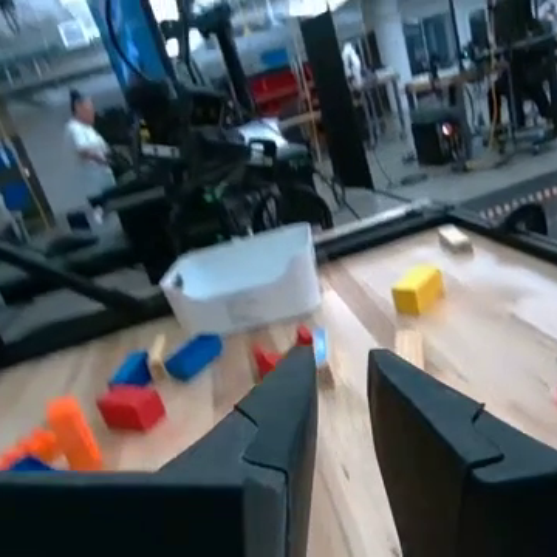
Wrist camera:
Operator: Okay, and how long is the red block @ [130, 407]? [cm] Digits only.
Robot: 6.7
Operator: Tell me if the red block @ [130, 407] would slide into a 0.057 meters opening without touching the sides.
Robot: yes
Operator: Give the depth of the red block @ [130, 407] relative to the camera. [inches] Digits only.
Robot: 18.3
